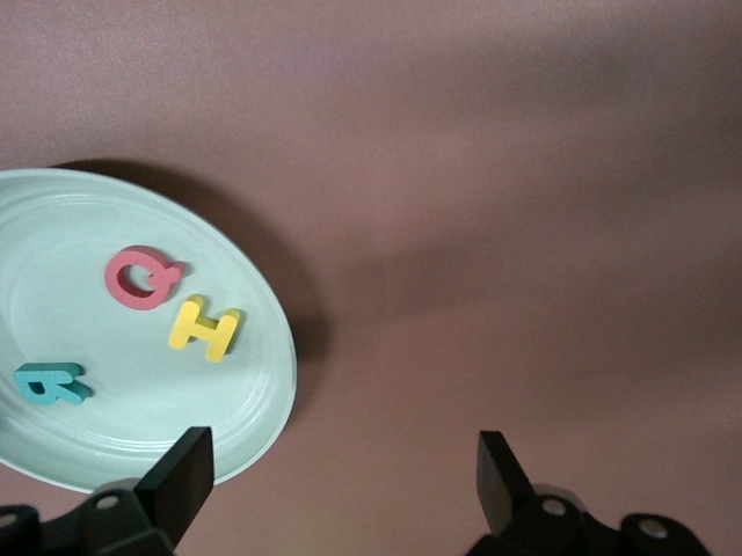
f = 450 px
From the gripper's perspective, how far above or below its aim is the small yellow H-shaped foam letter near (191, 324) in centimeters? Round it. up 3
Tell me whether the jaws would still fall short of the small yellow H-shaped foam letter near (191, 324) once pushed 10 centimetres along their axis. no
The gripper tips — how far from the mint green plate near (65, 219) in centimeters? Round it. 18
Which direction, left or right, aligns the end effector with the small yellow H-shaped foam letter near (191, 324)? left
